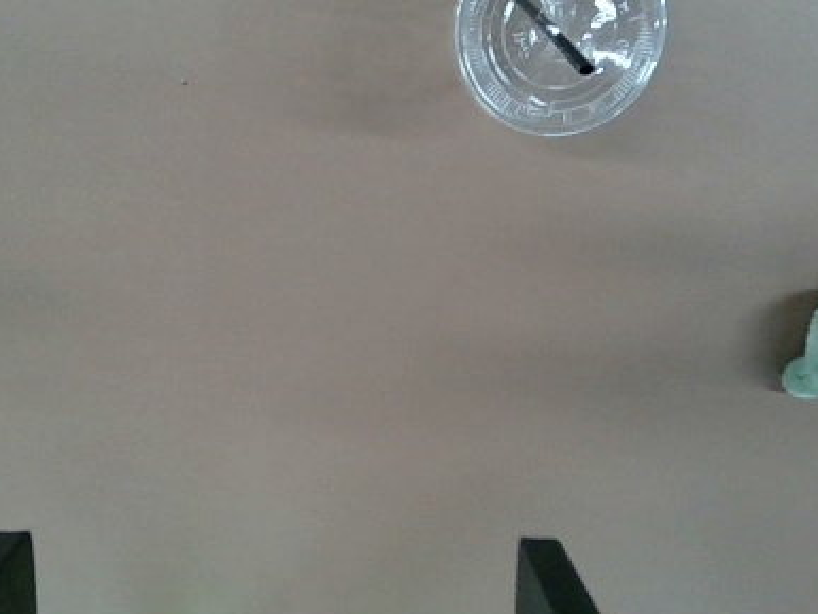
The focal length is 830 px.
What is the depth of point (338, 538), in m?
0.645
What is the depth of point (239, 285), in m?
0.582
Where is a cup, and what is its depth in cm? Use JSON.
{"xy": [561, 28], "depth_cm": 38.7}
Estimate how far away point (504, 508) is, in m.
0.631
